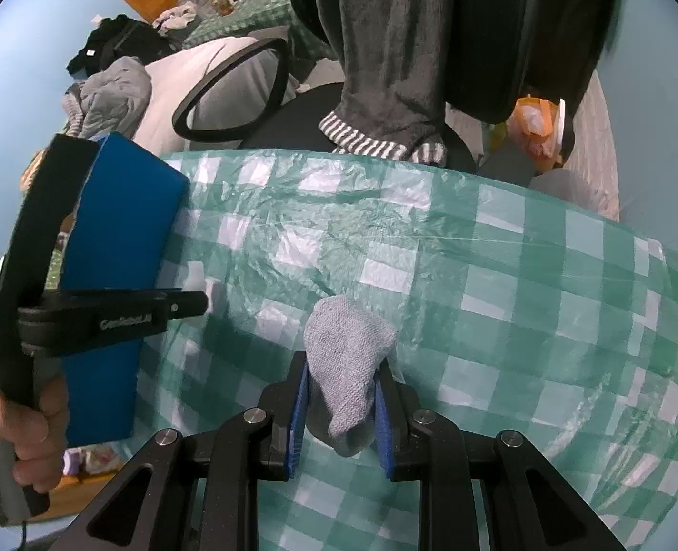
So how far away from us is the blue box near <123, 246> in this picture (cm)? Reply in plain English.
The depth is 22.2 cm.
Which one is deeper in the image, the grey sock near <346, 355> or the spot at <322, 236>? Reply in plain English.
The spot at <322, 236> sits farther back.
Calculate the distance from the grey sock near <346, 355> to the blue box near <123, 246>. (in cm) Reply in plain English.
Around 24.1 cm.
